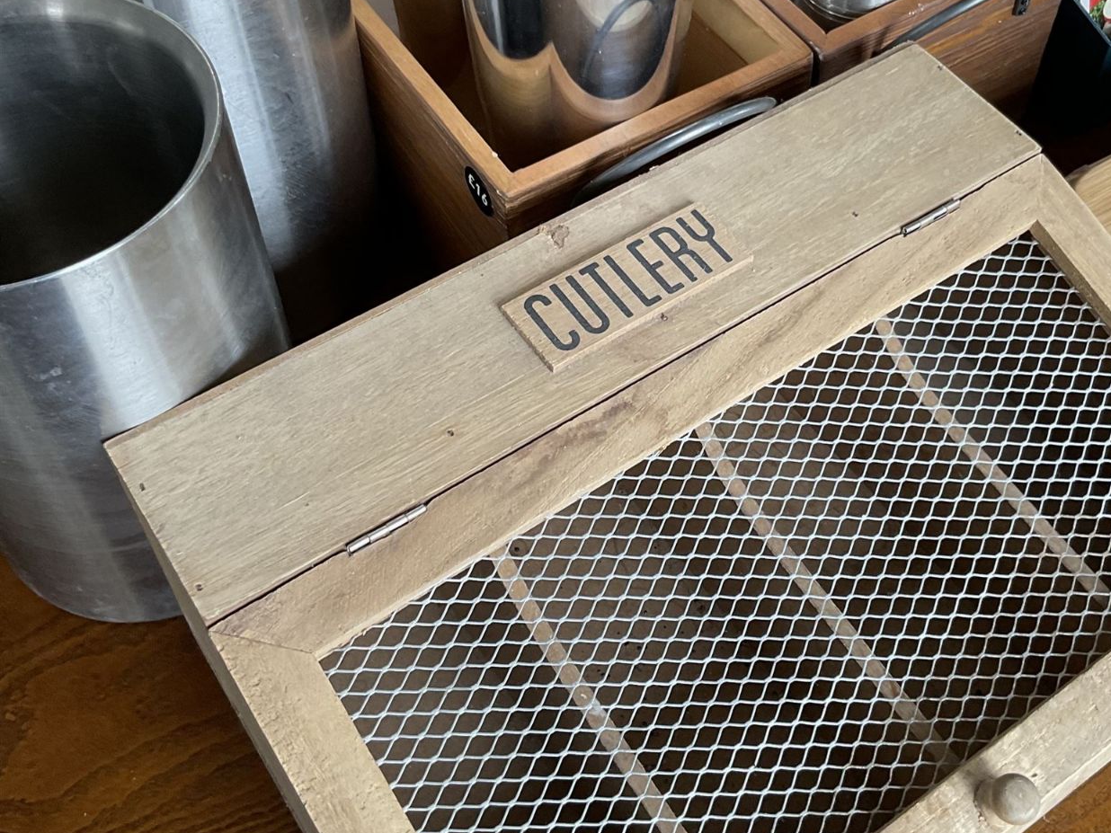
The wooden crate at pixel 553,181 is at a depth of 74.0 cm.
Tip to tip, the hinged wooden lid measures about 31.8 cm.
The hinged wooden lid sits 67.9 cm from the camera.
